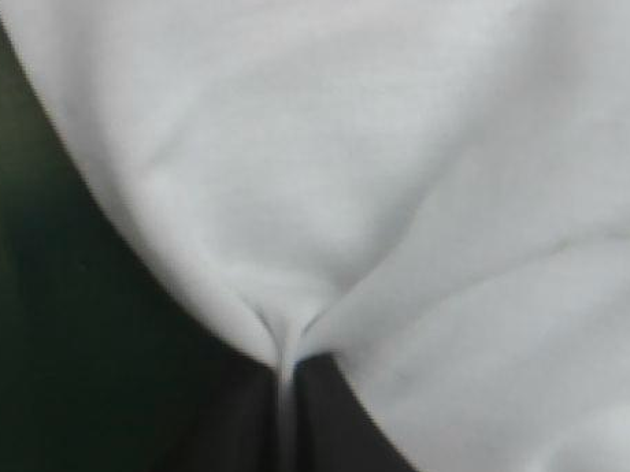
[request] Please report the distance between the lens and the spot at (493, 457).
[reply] 12.4 centimetres
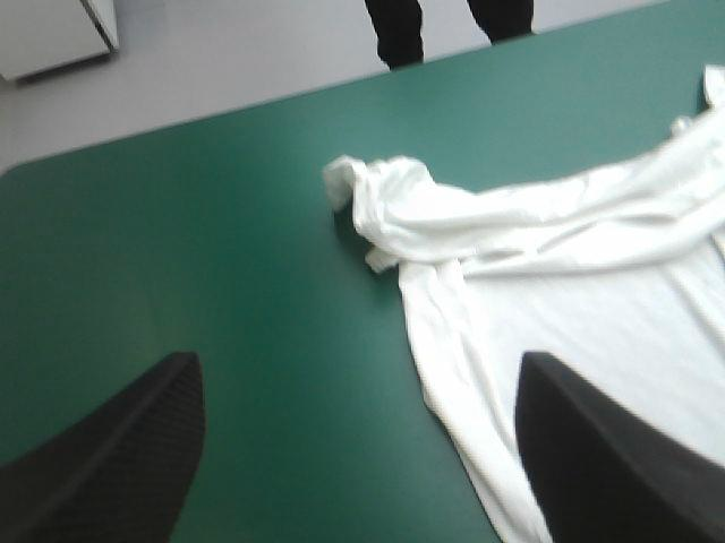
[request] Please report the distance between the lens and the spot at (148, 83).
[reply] 206.2 centimetres
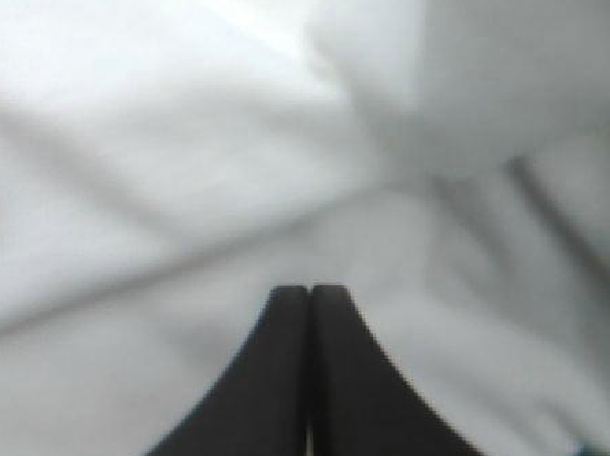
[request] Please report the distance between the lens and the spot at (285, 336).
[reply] 9.8 centimetres
